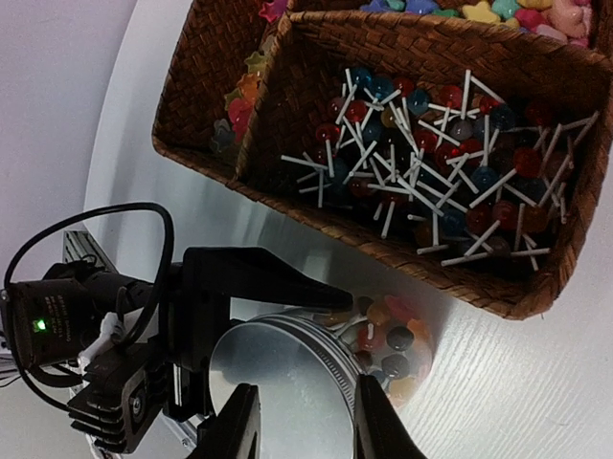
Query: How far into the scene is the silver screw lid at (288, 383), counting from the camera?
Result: 4.7 inches
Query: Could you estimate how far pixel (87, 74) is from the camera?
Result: 18.5 inches
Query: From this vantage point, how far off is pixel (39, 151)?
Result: 17.8 inches
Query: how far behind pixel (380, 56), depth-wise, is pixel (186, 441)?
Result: 6.2 inches
